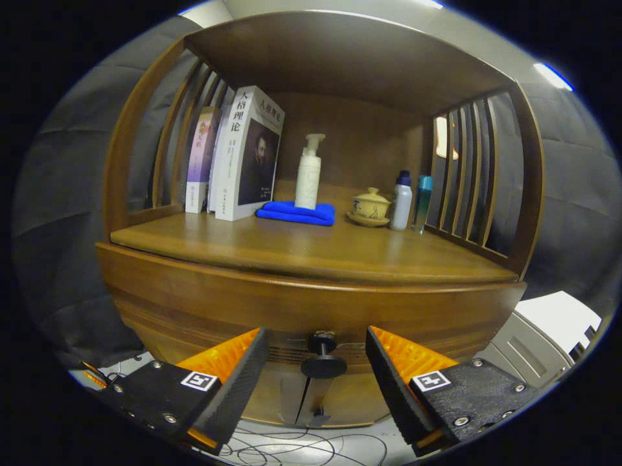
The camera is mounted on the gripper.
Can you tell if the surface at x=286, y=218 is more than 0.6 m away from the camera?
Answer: no
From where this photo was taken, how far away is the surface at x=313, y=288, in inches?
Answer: approx. 6.1 in
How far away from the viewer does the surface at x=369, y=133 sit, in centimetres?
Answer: approx. 46.9 cm
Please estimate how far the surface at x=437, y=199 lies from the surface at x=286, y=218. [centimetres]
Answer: approx. 37.0 cm
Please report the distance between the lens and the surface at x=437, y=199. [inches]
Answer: approx. 17.9 in
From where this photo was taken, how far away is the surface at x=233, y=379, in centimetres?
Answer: approx. 6.9 cm
